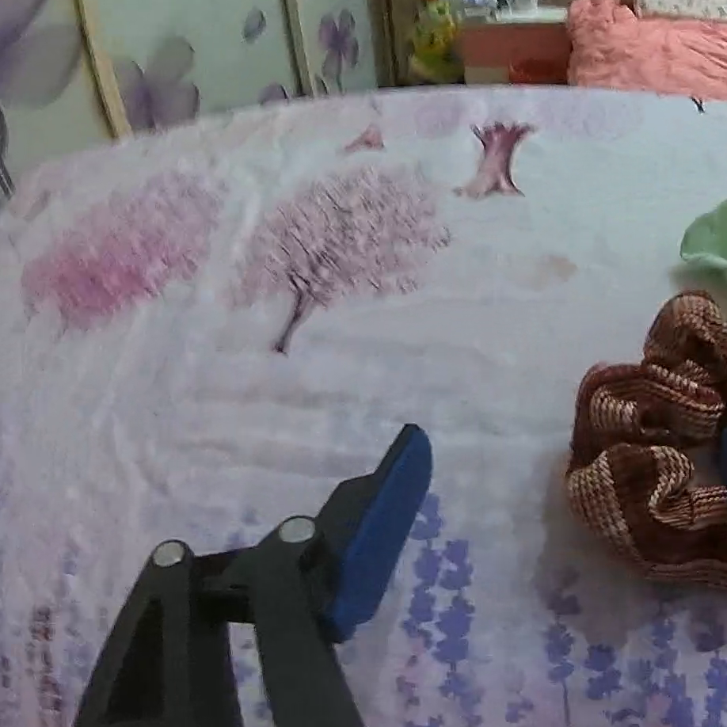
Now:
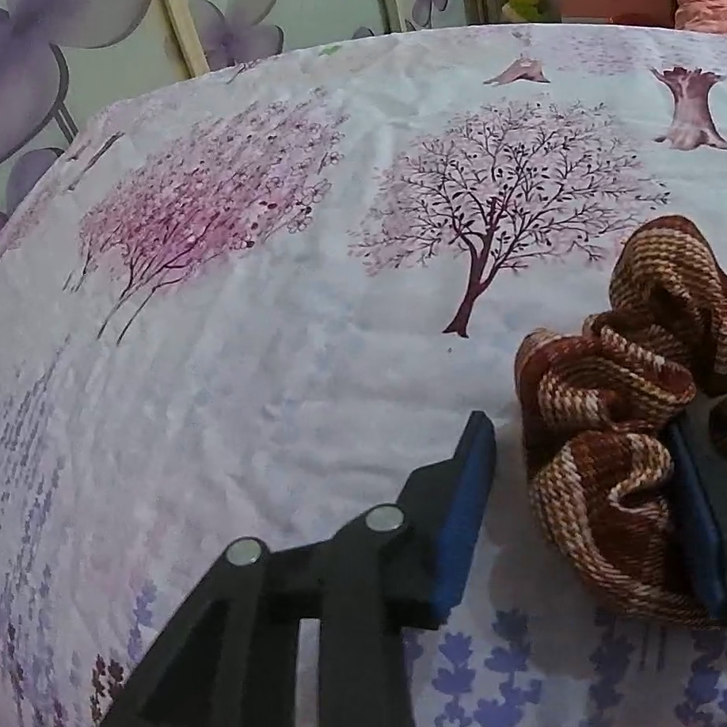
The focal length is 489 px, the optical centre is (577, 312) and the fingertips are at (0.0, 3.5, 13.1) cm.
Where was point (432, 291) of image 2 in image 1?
[268, 322]
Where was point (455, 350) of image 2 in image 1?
[278, 363]
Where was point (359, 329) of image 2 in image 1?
[218, 351]
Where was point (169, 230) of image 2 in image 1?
[92, 282]
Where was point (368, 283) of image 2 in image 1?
[227, 318]
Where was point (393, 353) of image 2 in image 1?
[239, 366]
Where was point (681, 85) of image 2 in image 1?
[494, 140]
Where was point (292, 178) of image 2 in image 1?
[183, 239]
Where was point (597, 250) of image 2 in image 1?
[384, 286]
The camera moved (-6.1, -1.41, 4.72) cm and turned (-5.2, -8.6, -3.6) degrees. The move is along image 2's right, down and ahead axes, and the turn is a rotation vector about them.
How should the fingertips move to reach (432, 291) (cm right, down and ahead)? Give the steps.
Same point in image 1: (268, 322)
Lens distortion: too large to triangulate
Depth by eye ≈ 16.1 cm
Right of the camera = (x − centre x) × depth ÷ focal length = (432 − 577) × 16.1 ÷ 489 = -4.8 cm
Down from the camera = (y − centre y) × depth ÷ focal length = (291 − 312) × 16.1 ÷ 489 = -0.7 cm
Offset = (right, down, depth) − fingertips = (-4.8, -0.7, 16.1) − (0.0, 3.5, 13.1) = (-4.8, -4.2, 3.0) cm
If I closed now, would that point be between the fingertips? no
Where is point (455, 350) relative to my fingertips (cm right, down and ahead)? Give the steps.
Same point in image 1: (278, 363)
Lens distortion: too large to triangulate
Depth by eye ≈ 14.6 cm
Right of the camera = (x − centre x) × depth ÷ focal length = (455 − 577) × 14.6 ÷ 489 = -3.6 cm
Down from the camera = (y − centre y) × depth ÷ focal length = (350 − 312) × 14.6 ÷ 489 = 1.1 cm
Offset = (right, down, depth) − fingertips = (-3.6, 1.1, 14.6) − (0.0, 3.5, 13.1) = (-3.6, -2.4, 1.5) cm
If I closed now, would that point be between the fingertips? no
